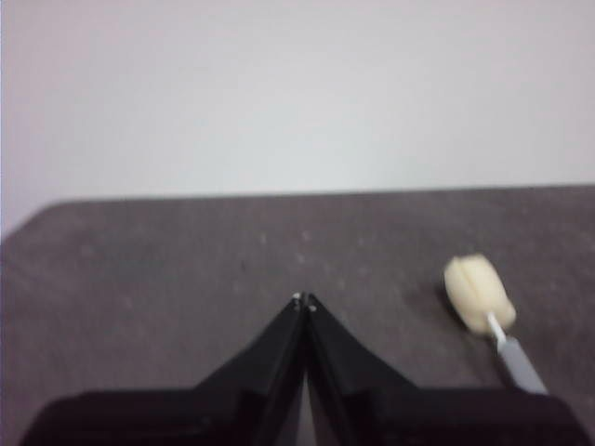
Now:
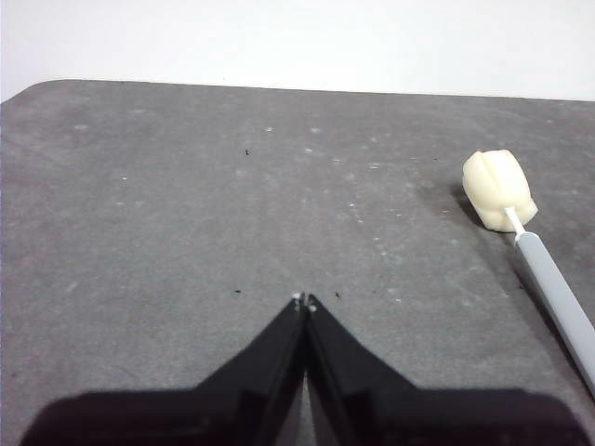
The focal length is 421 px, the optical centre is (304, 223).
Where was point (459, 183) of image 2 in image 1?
[443, 287]
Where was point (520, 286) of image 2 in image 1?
hidden
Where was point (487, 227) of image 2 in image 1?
[472, 332]
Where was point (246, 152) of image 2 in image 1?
[243, 265]
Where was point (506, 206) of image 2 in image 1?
[486, 312]
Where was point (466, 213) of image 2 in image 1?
[452, 317]
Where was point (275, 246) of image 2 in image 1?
hidden
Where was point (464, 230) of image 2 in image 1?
[451, 337]
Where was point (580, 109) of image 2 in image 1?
[553, 195]
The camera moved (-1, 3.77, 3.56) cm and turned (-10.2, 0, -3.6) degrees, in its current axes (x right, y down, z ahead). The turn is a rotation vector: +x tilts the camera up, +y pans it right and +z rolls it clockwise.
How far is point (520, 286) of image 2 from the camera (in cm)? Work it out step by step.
Same point in image 1: hidden, so can't triangulate
Depth ≈ 33.3 cm
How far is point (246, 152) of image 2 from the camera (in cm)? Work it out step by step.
Same point in image 1: (243, 265)
Lens distortion: small
With the camera's turn undone = (243, 265) rotated by (10.2, 0, 3.6) degrees = (243, 186)
Shift in y = 186 - 152 = 34 px
Pixels from centre = 186 - 223 = -37 px
Depth = (focal length * move down - pixels from centre * move ahead) / shift = (421 * 3.77 - (-37) * 3.56) / 34 = (1587.17 - (-131.72)) / 34 = 1718.89 / 34 = 50.6 cm
